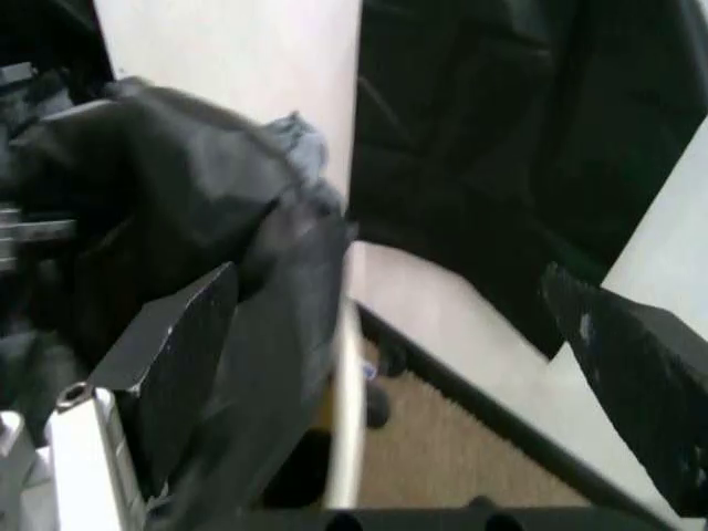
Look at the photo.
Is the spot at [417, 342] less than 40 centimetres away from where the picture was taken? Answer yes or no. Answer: No.
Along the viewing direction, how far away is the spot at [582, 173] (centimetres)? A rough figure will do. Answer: Around 35 centimetres.
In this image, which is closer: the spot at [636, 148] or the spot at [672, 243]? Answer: The spot at [636, 148].
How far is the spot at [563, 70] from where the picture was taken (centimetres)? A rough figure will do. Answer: Around 32 centimetres.
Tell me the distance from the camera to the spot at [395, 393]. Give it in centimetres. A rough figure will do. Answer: Around 64 centimetres.
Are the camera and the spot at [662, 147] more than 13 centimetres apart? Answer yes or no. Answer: Yes.
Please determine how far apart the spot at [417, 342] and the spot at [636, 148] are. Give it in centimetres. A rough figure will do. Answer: Around 42 centimetres.
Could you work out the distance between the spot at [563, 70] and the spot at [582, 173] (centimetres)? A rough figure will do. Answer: Around 8 centimetres.
